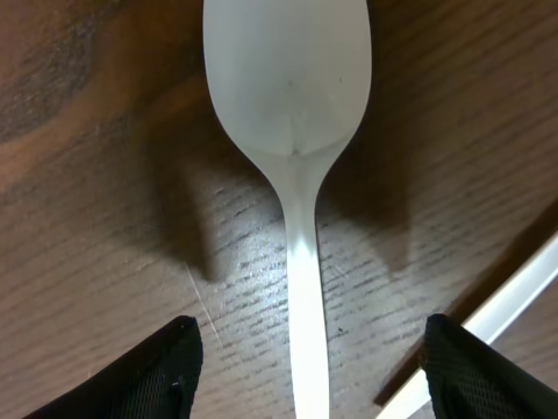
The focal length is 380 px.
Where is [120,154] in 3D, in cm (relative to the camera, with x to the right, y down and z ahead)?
(-4.0, -1.4, 9.9)

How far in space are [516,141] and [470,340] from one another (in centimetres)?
5.2

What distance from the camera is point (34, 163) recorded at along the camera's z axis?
102 mm

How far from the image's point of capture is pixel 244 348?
0.397ft

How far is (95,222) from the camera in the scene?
10.7cm

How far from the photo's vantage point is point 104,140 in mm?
98

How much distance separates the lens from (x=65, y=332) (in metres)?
0.122

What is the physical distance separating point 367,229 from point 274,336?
46 millimetres

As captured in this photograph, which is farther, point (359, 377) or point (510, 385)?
point (359, 377)

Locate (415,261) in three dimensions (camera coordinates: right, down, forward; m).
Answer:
(0.039, 0.015, 0.106)

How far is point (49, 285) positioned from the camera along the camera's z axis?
11.6cm

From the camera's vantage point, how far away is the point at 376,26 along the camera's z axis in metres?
0.084

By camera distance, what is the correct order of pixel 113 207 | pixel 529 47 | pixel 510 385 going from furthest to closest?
1. pixel 113 207
2. pixel 529 47
3. pixel 510 385

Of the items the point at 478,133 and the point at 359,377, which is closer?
the point at 478,133

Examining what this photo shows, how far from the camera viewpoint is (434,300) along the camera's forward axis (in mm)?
110

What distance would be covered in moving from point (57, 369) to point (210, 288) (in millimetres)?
62

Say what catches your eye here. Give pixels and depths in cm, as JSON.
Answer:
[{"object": "white spoon", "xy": [288, 80], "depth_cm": 8.9}]
